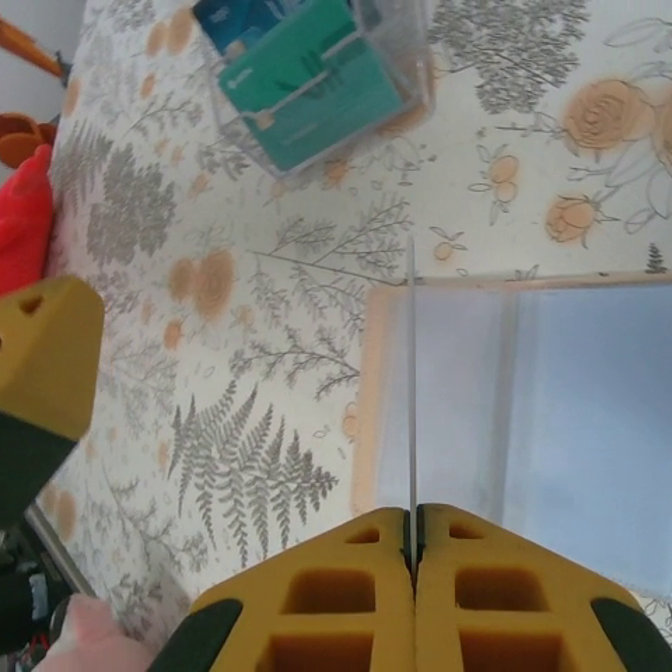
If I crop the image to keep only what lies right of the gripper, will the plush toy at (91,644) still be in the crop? no
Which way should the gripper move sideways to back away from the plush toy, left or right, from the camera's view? right
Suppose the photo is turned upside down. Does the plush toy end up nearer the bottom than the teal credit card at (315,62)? no
